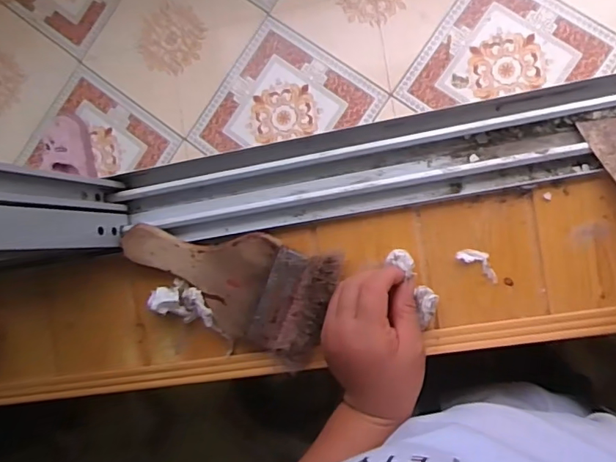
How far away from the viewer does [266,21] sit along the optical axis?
142.4cm

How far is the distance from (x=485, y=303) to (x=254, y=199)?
22.2cm

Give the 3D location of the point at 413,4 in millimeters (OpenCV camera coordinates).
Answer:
(276, -590, 1313)

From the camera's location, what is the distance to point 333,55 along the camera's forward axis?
1374 mm

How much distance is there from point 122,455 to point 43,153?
90.8 centimetres

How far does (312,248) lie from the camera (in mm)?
453

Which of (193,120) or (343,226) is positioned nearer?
(343,226)

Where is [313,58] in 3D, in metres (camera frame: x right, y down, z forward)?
(0.017, -0.464, 1.384)

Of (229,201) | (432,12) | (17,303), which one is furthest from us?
(432,12)

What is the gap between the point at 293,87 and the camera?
140.2 centimetres

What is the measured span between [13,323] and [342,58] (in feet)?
3.487

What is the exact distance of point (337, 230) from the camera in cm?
45.4

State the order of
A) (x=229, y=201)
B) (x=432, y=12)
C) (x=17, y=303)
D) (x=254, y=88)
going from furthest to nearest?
1. (x=254, y=88)
2. (x=432, y=12)
3. (x=17, y=303)
4. (x=229, y=201)

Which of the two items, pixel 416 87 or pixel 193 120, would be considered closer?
pixel 416 87

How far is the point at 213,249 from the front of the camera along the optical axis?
0.463 meters

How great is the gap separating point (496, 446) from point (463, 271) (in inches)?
6.67

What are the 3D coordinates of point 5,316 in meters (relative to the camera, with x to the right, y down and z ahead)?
(-0.294, 0.083, 0.539)

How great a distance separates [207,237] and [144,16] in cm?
127.1

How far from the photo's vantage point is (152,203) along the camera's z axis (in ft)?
1.679

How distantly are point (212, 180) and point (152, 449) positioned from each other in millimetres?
1347

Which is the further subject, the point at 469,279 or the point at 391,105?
the point at 391,105

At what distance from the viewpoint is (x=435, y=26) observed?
1301 mm

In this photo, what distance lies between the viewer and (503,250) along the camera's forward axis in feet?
1.356
